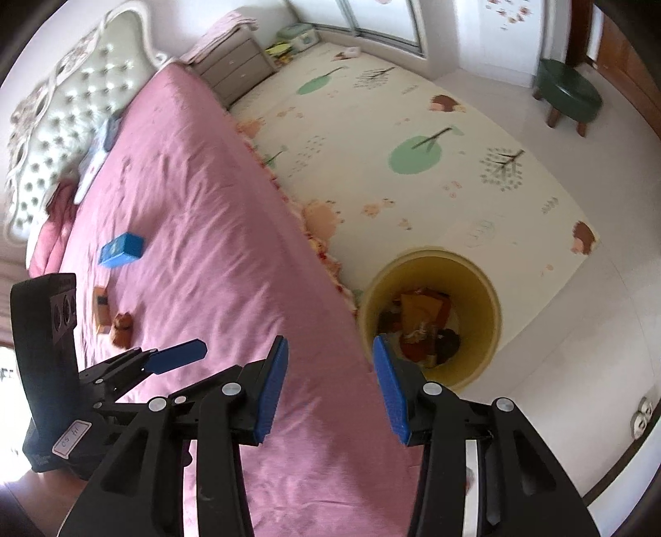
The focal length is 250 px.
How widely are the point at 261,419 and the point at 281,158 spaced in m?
1.106

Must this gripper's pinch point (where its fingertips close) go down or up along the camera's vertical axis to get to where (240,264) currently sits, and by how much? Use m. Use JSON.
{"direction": "up", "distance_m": 0.054}

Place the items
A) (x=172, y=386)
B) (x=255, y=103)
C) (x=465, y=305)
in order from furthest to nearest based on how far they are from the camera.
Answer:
1. (x=255, y=103)
2. (x=465, y=305)
3. (x=172, y=386)

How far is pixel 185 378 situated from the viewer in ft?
0.990

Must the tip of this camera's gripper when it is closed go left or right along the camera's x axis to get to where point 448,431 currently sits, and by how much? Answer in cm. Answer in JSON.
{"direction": "right", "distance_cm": 3.3}

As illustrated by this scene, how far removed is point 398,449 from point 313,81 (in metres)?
1.547

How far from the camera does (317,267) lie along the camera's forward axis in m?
0.476

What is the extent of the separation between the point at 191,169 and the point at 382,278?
43.7 centimetres

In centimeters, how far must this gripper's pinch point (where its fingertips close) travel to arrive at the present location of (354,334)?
29.8

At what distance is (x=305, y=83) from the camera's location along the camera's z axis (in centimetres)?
110.5

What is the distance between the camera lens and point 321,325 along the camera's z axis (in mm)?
310

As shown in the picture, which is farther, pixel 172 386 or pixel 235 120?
pixel 235 120

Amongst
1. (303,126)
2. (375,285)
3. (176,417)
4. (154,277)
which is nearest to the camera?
(176,417)

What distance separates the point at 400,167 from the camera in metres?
0.815

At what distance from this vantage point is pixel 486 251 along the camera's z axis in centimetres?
67.0

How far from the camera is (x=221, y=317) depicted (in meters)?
0.301

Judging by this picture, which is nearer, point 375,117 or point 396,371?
point 396,371

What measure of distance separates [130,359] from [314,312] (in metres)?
0.218

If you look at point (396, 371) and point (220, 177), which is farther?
point (220, 177)

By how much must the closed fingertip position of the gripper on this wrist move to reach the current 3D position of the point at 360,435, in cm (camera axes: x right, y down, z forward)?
(3.3, 13.0, 10.0)

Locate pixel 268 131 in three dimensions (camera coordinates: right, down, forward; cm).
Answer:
(-29.8, -72.2, 108.4)

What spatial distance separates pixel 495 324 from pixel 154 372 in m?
0.521

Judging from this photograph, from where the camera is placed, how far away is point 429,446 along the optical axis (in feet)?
0.174

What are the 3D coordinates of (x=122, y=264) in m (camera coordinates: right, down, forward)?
(-0.465, -0.030, 0.434)

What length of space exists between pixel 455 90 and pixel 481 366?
111.9cm

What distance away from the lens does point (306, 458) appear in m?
0.216

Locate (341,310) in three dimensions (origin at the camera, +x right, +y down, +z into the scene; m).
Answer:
(0.023, 0.056, 0.435)
